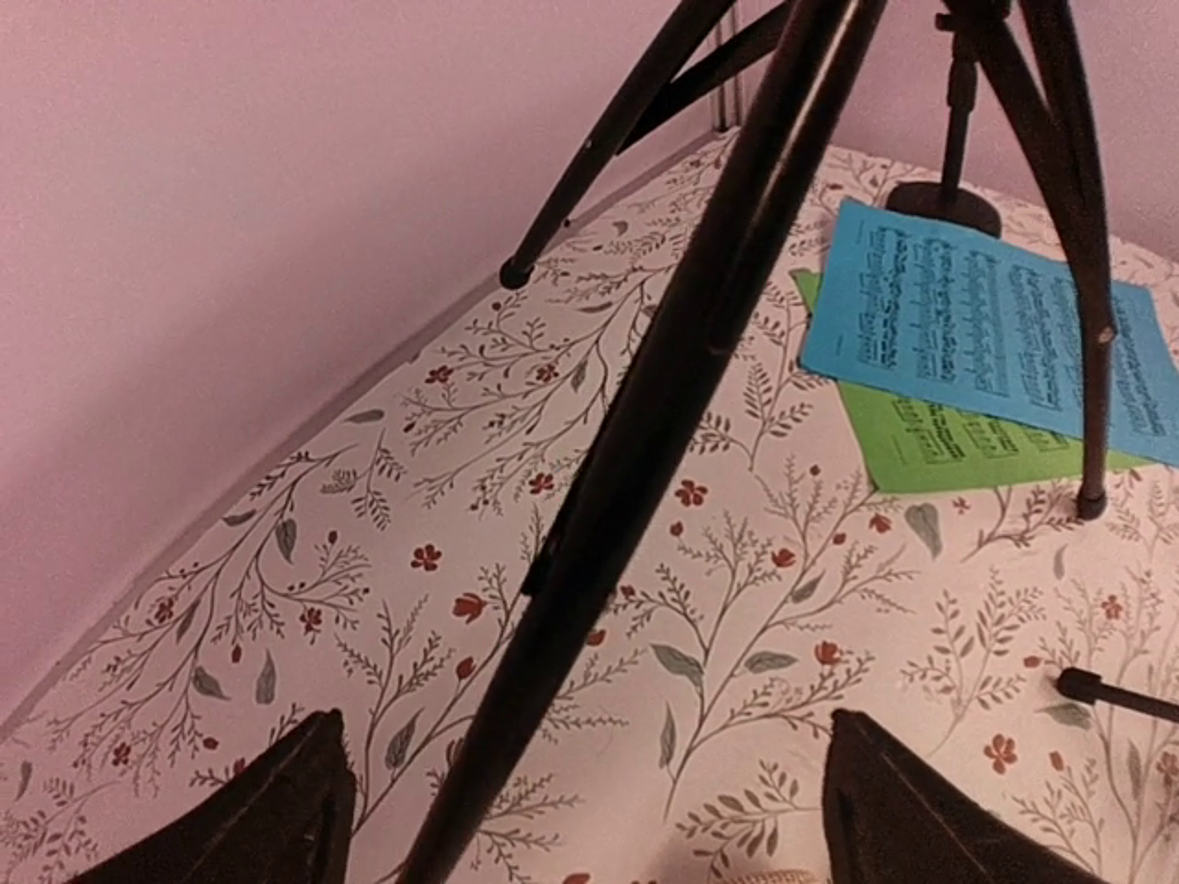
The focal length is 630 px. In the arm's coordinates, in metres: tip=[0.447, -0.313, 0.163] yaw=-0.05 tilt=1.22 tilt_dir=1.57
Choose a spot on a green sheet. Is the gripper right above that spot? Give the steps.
Green sheet: pixel (923, 446)
Spot straight below the gripper: (640, 849)
Gap right in the picture: about 0.171 m
Gap up in the picture: about 0.190 m
Picture right, in the arm's axes = (cos(yaw), sin(yaw)) = (cos(-0.05), sin(-0.05)) = (0.999, -0.050)
Picture up, in the arm's axes = (-sin(yaw), cos(yaw)) = (0.050, 0.999)
Move = gap right * picture right + gap up * picture up = 0.171 * (0.999, -0.050) + 0.190 * (0.050, 0.999) = (0.180, 0.181) m
New position = tip + move = (0.447, -0.313) + (0.180, 0.181) = (0.627, -0.132) m
Length of the move = sqrt(0.180^2 + 0.181^2) = 0.255 m
Lined up (within 0.02 m)? 0.255 >= 0.02, so no
